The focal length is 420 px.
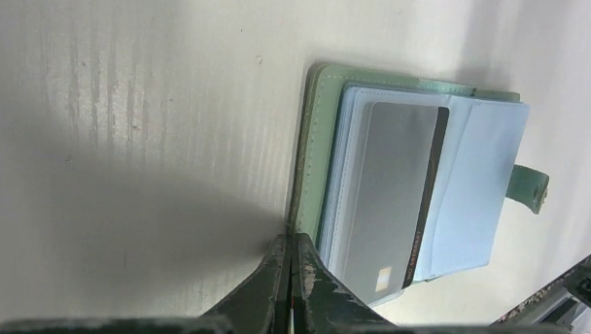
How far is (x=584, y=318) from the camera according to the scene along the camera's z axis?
524 mm

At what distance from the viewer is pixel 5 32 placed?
83 millimetres

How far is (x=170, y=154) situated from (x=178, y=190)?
1.1cm

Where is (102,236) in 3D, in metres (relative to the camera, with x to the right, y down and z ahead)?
(-0.049, 0.018, 0.105)

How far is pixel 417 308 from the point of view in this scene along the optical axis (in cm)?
23.3

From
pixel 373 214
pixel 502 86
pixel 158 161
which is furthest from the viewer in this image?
pixel 502 86

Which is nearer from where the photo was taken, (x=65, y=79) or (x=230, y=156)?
(x=65, y=79)

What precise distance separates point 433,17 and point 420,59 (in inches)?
0.67

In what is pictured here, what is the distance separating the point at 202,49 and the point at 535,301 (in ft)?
1.358

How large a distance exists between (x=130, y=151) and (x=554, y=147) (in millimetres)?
317

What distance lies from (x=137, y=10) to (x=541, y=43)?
23.7 centimetres

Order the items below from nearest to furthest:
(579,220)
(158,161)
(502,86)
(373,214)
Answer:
1. (158,161)
2. (373,214)
3. (502,86)
4. (579,220)

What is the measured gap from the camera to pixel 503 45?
217mm

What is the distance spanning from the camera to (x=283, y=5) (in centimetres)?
12.3

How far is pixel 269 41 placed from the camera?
0.123m

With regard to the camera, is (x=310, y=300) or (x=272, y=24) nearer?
(x=310, y=300)

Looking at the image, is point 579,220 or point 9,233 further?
point 579,220

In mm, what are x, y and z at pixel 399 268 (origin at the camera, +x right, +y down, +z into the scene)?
(47, 46, 185)

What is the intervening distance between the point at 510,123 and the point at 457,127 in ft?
0.161

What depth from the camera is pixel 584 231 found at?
46.2 cm

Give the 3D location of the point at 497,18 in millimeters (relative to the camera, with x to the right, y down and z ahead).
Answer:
(98, -72, 206)

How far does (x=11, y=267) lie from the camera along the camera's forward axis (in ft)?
0.305

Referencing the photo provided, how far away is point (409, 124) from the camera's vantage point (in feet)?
0.531
